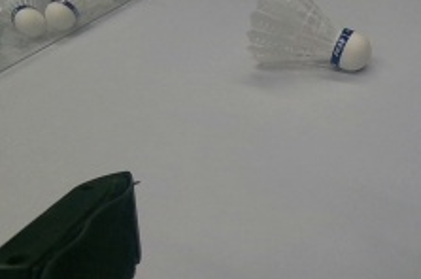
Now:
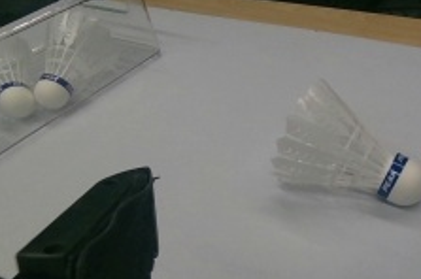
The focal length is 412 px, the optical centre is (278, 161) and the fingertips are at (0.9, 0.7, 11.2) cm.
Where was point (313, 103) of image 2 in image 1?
out of view
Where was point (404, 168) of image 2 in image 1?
[350, 38]
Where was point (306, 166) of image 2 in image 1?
[274, 37]
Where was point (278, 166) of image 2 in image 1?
[252, 39]
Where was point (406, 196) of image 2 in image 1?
[354, 58]
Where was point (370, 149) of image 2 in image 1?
[324, 24]
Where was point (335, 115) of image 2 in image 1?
out of view
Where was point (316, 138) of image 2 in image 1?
[280, 12]
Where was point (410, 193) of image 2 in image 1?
[356, 55]
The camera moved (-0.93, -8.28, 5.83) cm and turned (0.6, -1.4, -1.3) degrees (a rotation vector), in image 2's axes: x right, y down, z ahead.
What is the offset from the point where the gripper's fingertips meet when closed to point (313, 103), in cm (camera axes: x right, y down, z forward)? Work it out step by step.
Match in image 1: out of view, so can't triangulate
Estimated depth ≈ 21.4 cm
Right of the camera = (x − centre x) × depth / focal length = (313 − 278) × 21.4 / 412 = 1.8 cm
Down from the camera = (y − centre y) × depth / focal length = (103 − 161) × 21.4 / 412 = -3.0 cm
Offset = (right, down, depth) − fingertips = (1.8, -3.0, 21.4) − (0.9, 0.7, 11.2) = (0.9, -3.7, 10.2) cm
Between the fingers? no
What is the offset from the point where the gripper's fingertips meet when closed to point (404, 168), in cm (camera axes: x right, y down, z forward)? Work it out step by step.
Match in image 1: (350, 38)
Lens distortion: small
Without the rotation = (350, 38) rotated by (-0.6, 1.4, 1.3) degrees = (363, 44)
Shift in y = 44 − 168 = -124 px
Pixels from centre = 44 − 161 = -117 px
Depth = (focal length × move down − pixels from centre × move ahead) / shift = (412 × (-8.28) − (-117) × 5.83) / (-124) = (-3411.36 − (-682.11)) / (-124) = -2729.25 / (-124) = 22.0 cm
Right of the camera = (x − centre x) × depth / focal length = (404 − 278) × 22.0 / 412 = 6.7 cm
Down from the camera = (y − centre y) × depth / focal length = (168 − 161) × 22.0 / 412 = 0.4 cm
Offset = (right, down, depth) − fingertips = (6.7, 0.4, 22.0) − (0.9, 0.7, 11.2) = (5.8, -0.3, 10.8) cm
Between the fingers? no
